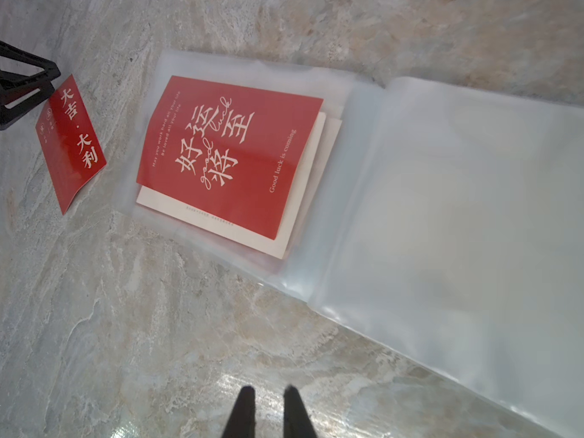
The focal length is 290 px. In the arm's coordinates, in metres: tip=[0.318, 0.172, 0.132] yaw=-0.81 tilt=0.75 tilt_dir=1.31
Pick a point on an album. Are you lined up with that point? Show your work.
Album: pixel (501, 204)
Going straight down, the gripper lands at: (352, 341)
Gap right in the image ≈ 0.090 m
Gap up in the image ≈ 0.079 m
Image right, in the arm's axes = (cos(yaw), sin(yaw)) = (cos(-0.81), sin(-0.81)) = (0.689, -0.724)
Image up, in the arm's axes = (-sin(yaw), cos(yaw)) = (0.724, 0.689)
Move = gap right · image right + gap up · image up = 0.090 · (0.689, -0.724) + 0.079 · (0.724, 0.689) = (0.119, -0.011) m
New position = tip + move = (0.318, 0.172) + (0.119, -0.011) = (0.437, 0.161) m
Length of the move = √(0.119² + (-0.011)²) = 0.120 m
Lined up (within 0.02 m)? 0.120 ≥ 0.02, so no
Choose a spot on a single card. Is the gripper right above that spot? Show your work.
Single card: pixel (71, 143)
Going straight down, the gripper lands at: (352, 341)
Gap right in the image ≈ -0.368 m
Gap up in the image ≈ 0.217 m
Image right, in the arm's axes = (cos(yaw), sin(yaw)) = (cos(-0.81), sin(-0.81)) = (0.689, -0.724)
Image up, in the arm's axes = (-sin(yaw), cos(yaw)) = (0.724, 0.689)
Move = gap right · image right + gap up · image up = -0.368 · (0.689, -0.724) + 0.217 · (0.724, 0.689) = (-0.096, 0.416) m
New position = tip + move = (0.318, 0.172) + (-0.096, 0.416) = (0.222, 0.588) m
Length of the move = √((-0.096)² + 0.416²) = 0.427 m
Lined up (within 0.02 m)? 0.427 ≥ 0.02, so no
